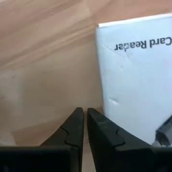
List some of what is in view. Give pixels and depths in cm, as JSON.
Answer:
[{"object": "white printed packet", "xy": [160, 81], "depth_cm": 11.0}]

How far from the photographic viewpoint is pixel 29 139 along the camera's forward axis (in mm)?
119

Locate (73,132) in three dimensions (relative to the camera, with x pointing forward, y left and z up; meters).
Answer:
(0.068, 0.006, -0.021)

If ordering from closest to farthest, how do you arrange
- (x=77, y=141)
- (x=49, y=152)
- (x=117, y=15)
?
(x=49, y=152)
(x=77, y=141)
(x=117, y=15)

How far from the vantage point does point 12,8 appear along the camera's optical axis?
0.099m

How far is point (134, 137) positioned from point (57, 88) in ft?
0.210

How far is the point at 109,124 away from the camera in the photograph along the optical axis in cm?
7.9

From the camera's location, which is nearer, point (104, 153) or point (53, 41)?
point (104, 153)

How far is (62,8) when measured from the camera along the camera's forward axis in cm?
10.0

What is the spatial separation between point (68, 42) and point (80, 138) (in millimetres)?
67

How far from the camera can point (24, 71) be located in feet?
0.356

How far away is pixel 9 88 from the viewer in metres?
0.111

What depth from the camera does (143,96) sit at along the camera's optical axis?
0.111m

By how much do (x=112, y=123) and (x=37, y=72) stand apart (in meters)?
0.063

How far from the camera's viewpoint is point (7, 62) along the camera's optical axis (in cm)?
10.7

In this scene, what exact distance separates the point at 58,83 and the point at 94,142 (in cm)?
4.9

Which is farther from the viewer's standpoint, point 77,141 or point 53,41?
point 53,41

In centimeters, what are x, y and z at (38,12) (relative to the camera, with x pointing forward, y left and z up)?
(10.0, 3.2, 4.9)
